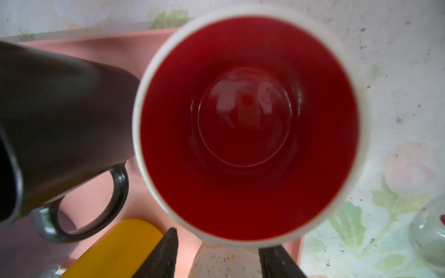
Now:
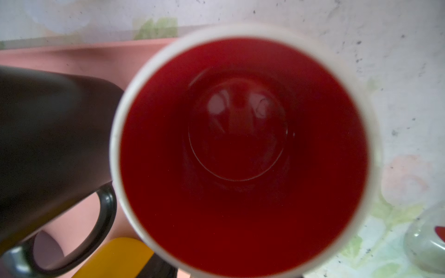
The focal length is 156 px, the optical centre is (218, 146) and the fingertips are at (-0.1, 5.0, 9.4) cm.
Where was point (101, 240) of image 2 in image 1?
[114, 216]
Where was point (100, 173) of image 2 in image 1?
[114, 152]
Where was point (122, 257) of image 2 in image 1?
[133, 235]
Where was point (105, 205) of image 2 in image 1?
[118, 184]
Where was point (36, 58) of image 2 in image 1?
[61, 48]
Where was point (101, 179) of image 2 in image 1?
[115, 158]
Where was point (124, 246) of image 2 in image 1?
[134, 225]
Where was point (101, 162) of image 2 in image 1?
[116, 143]
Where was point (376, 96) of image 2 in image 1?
[380, 82]
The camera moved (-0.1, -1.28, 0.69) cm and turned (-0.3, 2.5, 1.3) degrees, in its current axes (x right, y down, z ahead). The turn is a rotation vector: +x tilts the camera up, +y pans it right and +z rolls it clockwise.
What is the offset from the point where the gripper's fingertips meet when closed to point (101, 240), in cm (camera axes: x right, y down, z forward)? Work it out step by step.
Match in image 1: (114, 216)
Lens distortion: small
Corrected for the turn = (114, 216) rotated by (0.3, -2.5, -1.3) degrees = (106, 220)
Shift in y = 220 − 240 = -20 px
Pixels from centre = 220 − 146 = 74 px
Depth = (focal length × move down − pixels from centre × move ahead) ÷ shift = (156 × (-1.28) − 74 × 0.69) ÷ (-20) = (-199.68 − 51.06) ÷ (-20) = -250.74 ÷ (-20) = 12.5 cm
Right of the camera ≈ -9.3 cm
Down from the camera ≈ 7.0 cm
Offset = (right, down, depth) − fingertips = (-9.3, 7.0, 12.5) − (-0.1, 5.0, 9.4) = (-9.2, 2.0, 3.1) cm
Would the fingertips close on that exact spot? no
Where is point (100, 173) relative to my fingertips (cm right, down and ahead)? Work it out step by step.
Match in image 1: (114, 152)
Lens distortion: small
Corrected for the turn = (114, 152) rotated by (0.3, -2.5, -1.3) degrees = (104, 154)
Shift in y = 154 − 173 = -19 px
Pixels from centre = 154 − 146 = 8 px
Depth = (focal length × move down − pixels from centre × move ahead) ÷ shift = (156 × (-1.28) − 8 × 0.69) ÷ (-19) = (-199.68 − 5.52) ÷ (-19) = -205.2 ÷ (-19) = 10.8 cm
Right of the camera ≈ -8.2 cm
Down from the camera ≈ 1.7 cm
Offset = (right, down, depth) − fingertips = (-8.2, 1.7, 10.8) − (-0.1, 5.0, 9.4) = (-8.1, -3.3, 1.4) cm
Would the fingertips close on that exact spot? no
